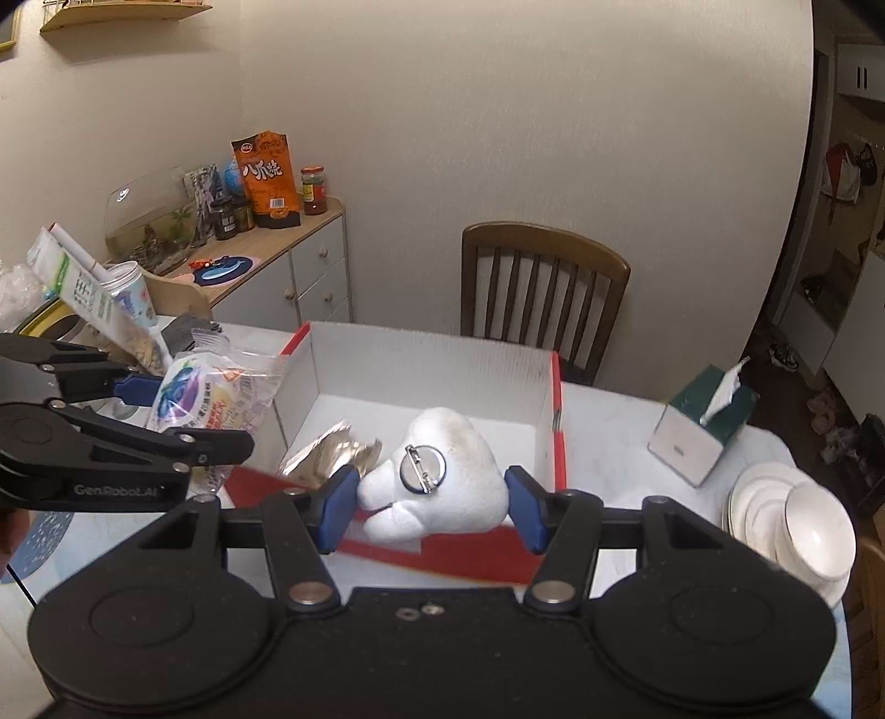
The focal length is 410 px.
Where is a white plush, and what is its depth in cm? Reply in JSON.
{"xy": [471, 498], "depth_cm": 13.0}
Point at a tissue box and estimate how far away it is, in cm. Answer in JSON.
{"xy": [686, 445], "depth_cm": 39.7}
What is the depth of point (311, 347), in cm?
46.6
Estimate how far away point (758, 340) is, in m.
2.113
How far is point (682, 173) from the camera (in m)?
0.815
